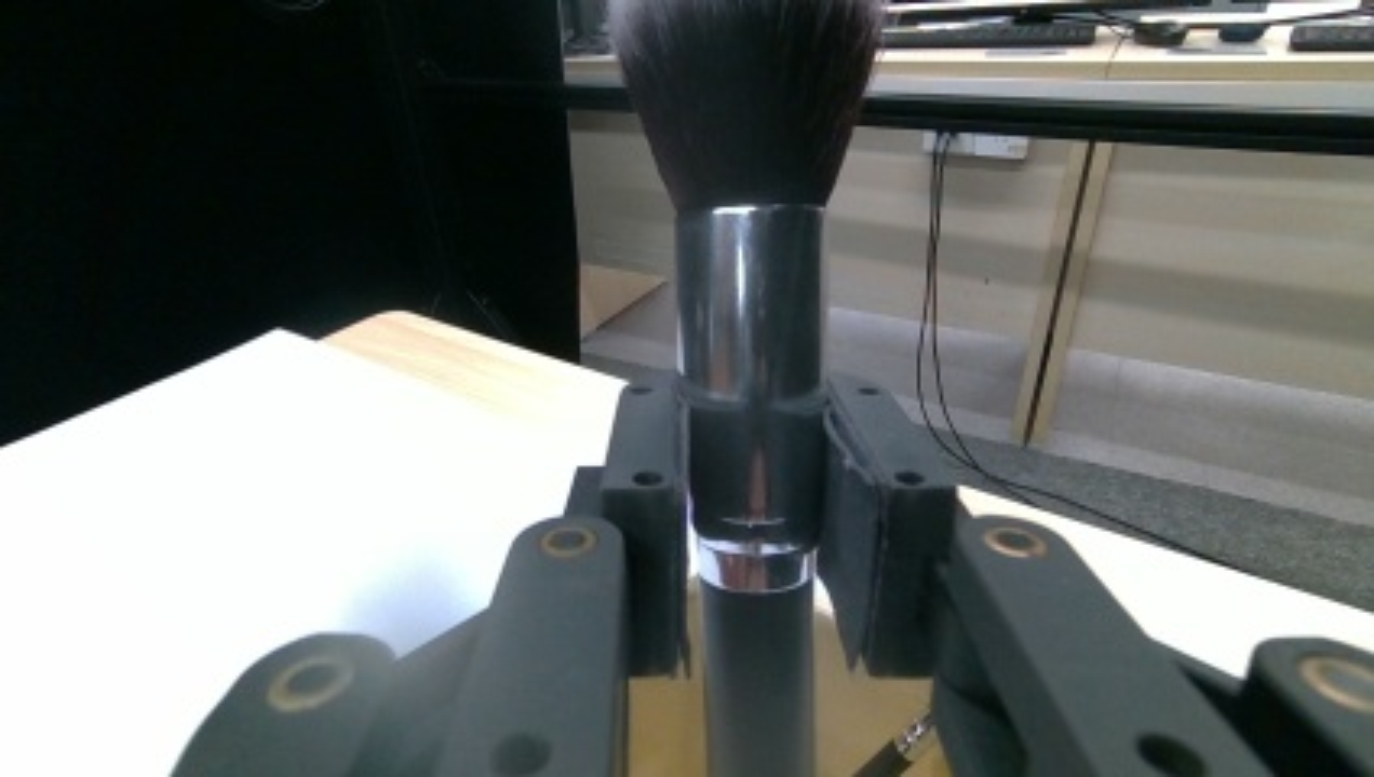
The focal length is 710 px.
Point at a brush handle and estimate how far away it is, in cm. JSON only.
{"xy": [756, 623], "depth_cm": 10.0}
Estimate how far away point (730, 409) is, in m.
0.094
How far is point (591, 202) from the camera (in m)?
1.757
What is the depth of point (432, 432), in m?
0.430
